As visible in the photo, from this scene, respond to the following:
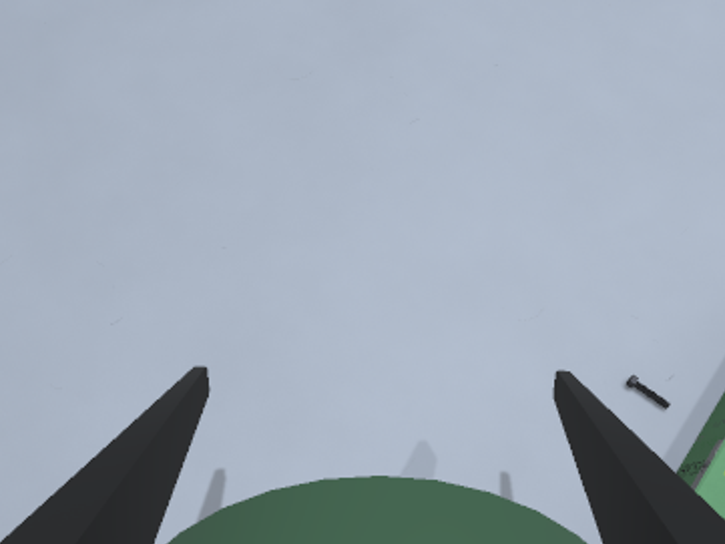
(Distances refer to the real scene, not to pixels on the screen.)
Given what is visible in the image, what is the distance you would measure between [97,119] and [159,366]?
0.406 feet

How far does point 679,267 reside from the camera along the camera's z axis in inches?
10.26

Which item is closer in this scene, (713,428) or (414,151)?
(713,428)

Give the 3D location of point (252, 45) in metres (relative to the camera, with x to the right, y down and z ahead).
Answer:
(-0.053, -0.110, 0.312)

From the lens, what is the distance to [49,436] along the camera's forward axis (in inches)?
9.35

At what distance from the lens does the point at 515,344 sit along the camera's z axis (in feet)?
0.815

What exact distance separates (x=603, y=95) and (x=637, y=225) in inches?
2.75

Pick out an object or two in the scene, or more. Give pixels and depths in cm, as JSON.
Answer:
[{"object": "bolt", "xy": [647, 392], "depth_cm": 23.6}]

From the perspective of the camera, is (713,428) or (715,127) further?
(715,127)

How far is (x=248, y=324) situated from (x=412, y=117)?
0.122 meters

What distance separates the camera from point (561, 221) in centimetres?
27.0

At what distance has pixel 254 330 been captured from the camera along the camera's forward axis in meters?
0.253

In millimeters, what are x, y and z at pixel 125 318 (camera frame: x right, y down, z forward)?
(-94, 19, 256)

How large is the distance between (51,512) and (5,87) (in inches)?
10.12

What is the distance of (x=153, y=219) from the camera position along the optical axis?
27.4 cm

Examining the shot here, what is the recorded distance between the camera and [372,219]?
0.272 metres

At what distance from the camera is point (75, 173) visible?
28.4cm
